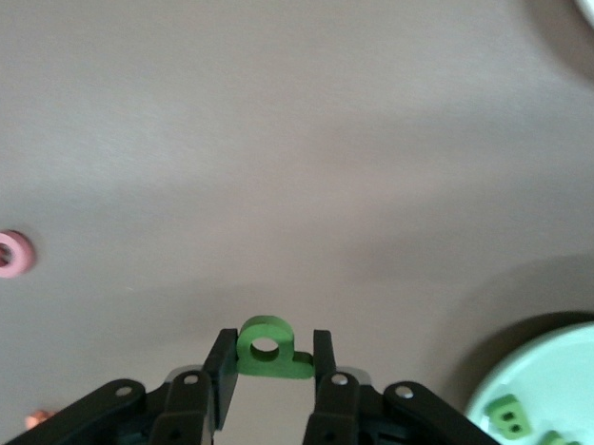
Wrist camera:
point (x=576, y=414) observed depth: 275 mm
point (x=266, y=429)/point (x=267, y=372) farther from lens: Point (x=266, y=429)
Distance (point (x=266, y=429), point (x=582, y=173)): 292 mm
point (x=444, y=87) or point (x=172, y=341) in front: Point (x=444, y=87)
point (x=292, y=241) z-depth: 254 mm
